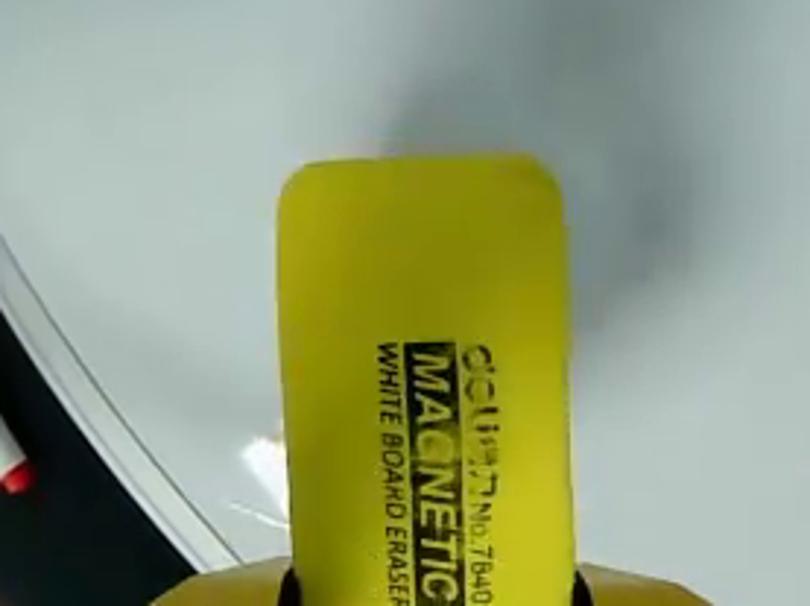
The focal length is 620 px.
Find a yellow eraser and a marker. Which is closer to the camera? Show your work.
Yellow eraser: pixel (425, 288), depth ≈ 8.9 cm
Marker: pixel (1, 452), depth ≈ 18.9 cm
Depths: 8.9 < 18.9
Closer to the camera: yellow eraser
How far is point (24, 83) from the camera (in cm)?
17.8
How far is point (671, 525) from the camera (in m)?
0.197
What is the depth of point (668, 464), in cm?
19.4
